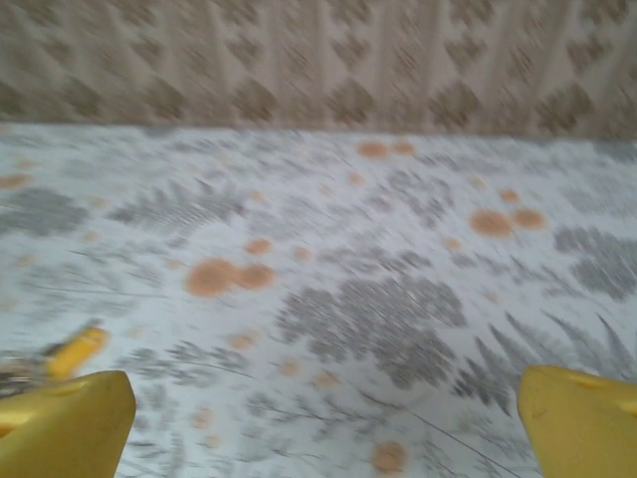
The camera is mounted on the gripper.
Check whether the distance from the camera to the point at (384, 390) exceeds 0.43 m. (yes/no)
no
Taking 0.27 m as the threshold, is the point at (576, 57) beyond it from the camera? (yes/no)
yes
camera to the point at (488, 183) longer than camera to the point at (282, 450)? (yes/no)
yes
What's the length of the vector from the point at (148, 431) to the point at (576, 57) (m)? Round it. Tell me briefly.
Just about 0.59 m.
need distance the point at (621, 342) to the point at (488, 183)
(Unit: m) Round it. Tell me briefly.
Best guess: 0.21 m.
Roughly how far is the point at (538, 223) from the point at (384, 390) in the actual scene (m)? Round it. Tell me briefly.
I'd say 0.25 m.
Along the viewing direction, how far away is the point at (148, 431) (m)? Round it. Tell me briefly.
I'd say 0.27 m.
